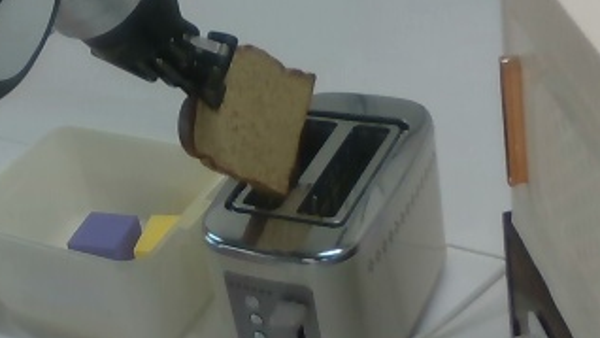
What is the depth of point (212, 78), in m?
0.88
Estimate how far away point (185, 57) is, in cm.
85.8
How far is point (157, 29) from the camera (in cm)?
81.6
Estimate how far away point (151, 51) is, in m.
0.83
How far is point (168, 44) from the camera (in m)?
0.84
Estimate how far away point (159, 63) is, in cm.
86.3
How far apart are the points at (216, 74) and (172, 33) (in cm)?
5.7
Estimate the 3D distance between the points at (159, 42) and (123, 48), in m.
0.03
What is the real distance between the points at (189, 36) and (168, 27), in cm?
2.8
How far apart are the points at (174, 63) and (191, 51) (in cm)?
2.6
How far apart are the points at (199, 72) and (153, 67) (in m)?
0.04
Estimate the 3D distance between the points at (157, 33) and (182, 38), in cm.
2.7
